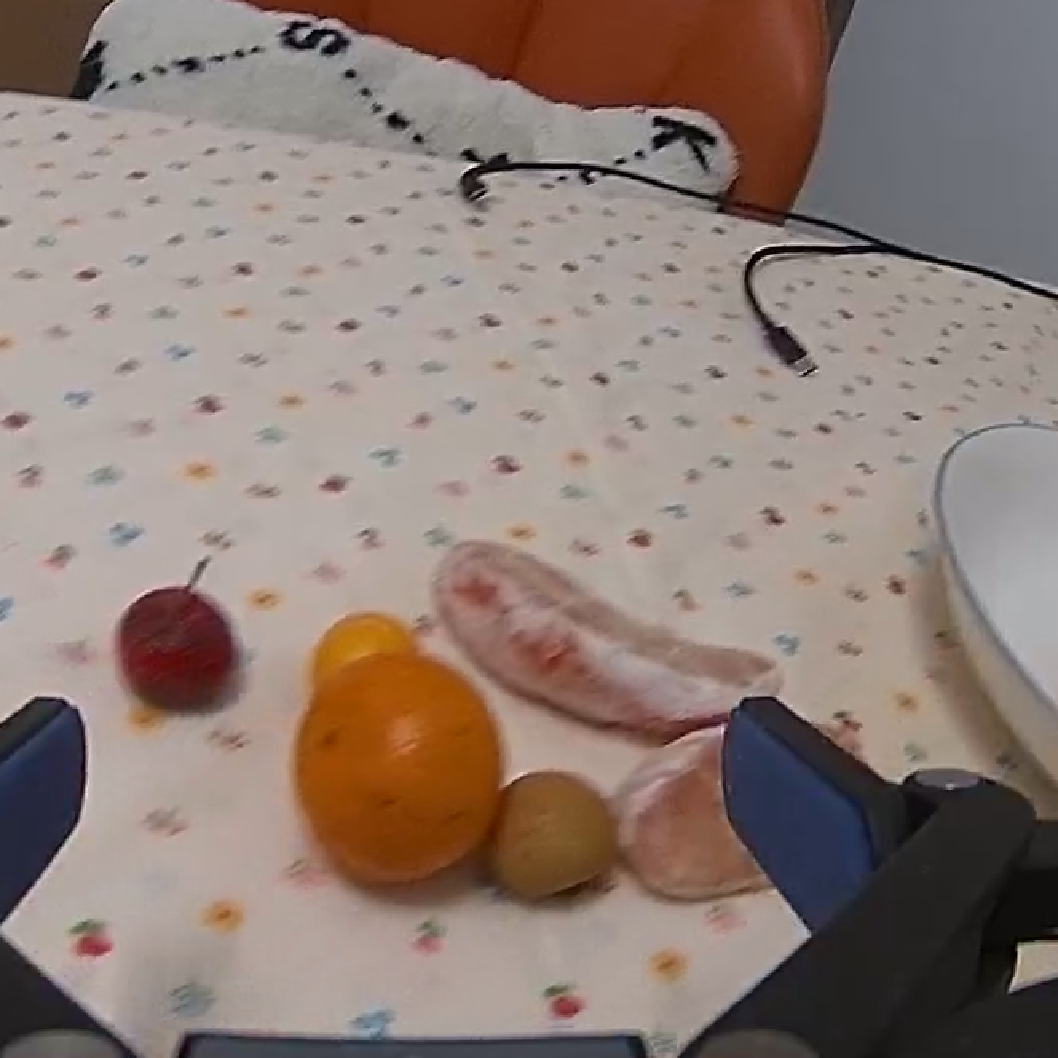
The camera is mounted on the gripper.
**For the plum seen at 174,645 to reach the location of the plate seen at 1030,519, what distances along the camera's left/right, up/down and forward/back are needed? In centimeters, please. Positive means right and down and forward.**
[25.7, -1.4, 12.6]

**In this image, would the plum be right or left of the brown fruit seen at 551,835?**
left

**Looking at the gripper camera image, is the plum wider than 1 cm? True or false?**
true

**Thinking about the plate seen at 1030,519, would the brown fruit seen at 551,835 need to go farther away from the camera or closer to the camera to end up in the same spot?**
farther

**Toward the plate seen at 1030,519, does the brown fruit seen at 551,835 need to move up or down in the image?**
up

